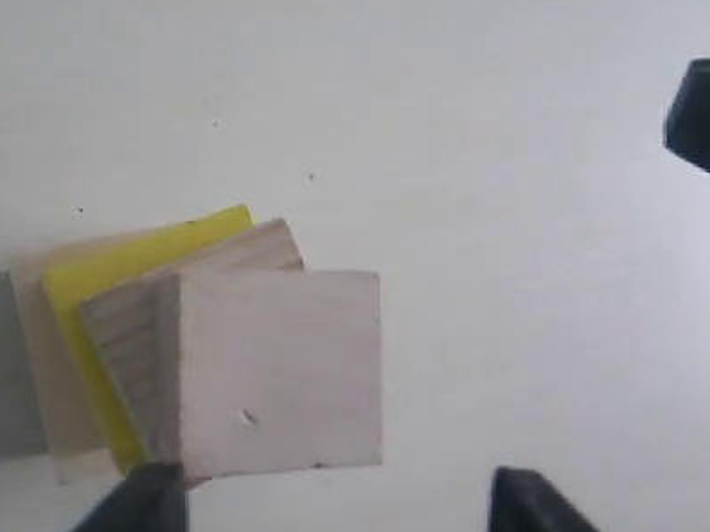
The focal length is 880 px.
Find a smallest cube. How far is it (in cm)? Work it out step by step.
Location: (263, 385)
Edges: (244, 273), (254, 472)
Apparent size = √((254 − 244)² + (472 − 273)²) = 199 px
Physical size ≈ 3.7 cm
Depth = focal length × physical size ÷ apparent size = 880 × 3.7 ÷ 199 = 16.4 cm
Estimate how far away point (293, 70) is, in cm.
40.3
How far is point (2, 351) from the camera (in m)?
0.361
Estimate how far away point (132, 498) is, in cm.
11.2
